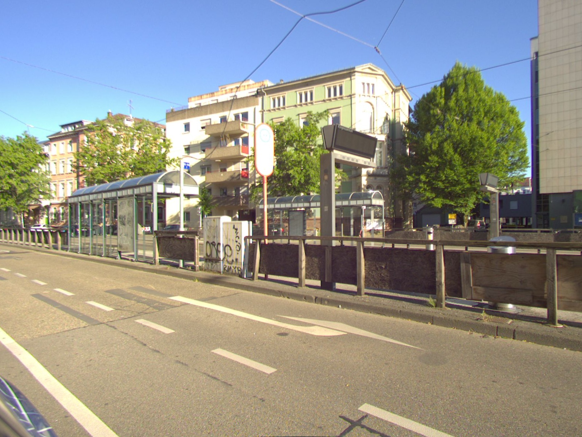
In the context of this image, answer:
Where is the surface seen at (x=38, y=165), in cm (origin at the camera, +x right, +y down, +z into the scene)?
(-4002, -821, 5892)

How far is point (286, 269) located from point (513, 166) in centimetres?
3079

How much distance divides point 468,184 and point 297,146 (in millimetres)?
15243

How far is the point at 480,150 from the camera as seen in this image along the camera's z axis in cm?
2728

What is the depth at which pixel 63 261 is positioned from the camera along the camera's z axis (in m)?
14.7

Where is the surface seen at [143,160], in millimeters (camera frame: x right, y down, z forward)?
(-17751, -6754, 44286)

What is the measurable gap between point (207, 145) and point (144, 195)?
110 ft

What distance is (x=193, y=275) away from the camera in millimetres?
9287

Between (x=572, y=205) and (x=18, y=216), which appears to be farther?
(x=18, y=216)

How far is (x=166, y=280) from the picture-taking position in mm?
9383

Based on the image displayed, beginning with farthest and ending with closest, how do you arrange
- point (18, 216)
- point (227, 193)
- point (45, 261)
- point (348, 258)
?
point (18, 216), point (227, 193), point (45, 261), point (348, 258)

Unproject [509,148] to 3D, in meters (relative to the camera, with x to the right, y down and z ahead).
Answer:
(18.10, -5.64, 29.37)

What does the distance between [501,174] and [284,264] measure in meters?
28.3

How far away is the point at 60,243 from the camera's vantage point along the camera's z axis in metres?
18.3

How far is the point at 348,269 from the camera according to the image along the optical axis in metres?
6.62

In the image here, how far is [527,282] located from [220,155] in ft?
129

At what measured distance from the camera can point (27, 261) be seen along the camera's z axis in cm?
1505

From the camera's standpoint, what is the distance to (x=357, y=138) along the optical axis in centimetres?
764

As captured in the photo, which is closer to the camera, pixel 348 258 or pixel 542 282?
pixel 542 282

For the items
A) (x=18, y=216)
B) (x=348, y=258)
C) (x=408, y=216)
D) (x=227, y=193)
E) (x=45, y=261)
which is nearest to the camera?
(x=348, y=258)

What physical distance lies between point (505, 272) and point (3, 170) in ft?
217

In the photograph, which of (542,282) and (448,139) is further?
(448,139)

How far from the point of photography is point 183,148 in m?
46.9
